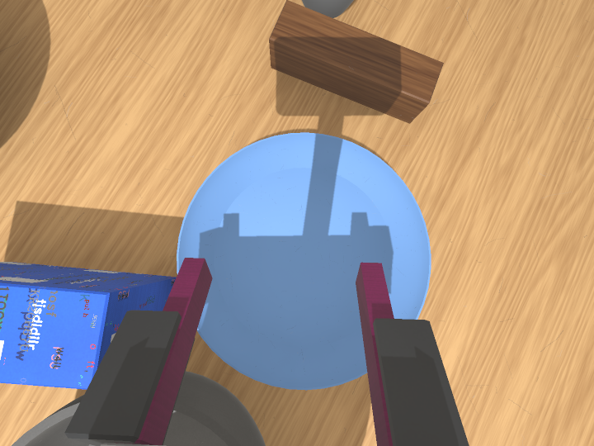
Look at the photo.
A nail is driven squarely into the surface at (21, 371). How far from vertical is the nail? 0 degrees.
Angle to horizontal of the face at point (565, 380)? 0 degrees.
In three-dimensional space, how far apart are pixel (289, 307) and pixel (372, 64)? 6.1 in.
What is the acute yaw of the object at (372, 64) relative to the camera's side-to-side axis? 22 degrees.
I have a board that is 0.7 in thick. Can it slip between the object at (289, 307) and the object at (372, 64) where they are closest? Yes.
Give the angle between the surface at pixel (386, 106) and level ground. 90 degrees.
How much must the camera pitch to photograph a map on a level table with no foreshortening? 7 degrees.
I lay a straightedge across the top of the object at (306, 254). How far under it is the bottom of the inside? 0.7 in.
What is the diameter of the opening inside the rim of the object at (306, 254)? 5.7 in.
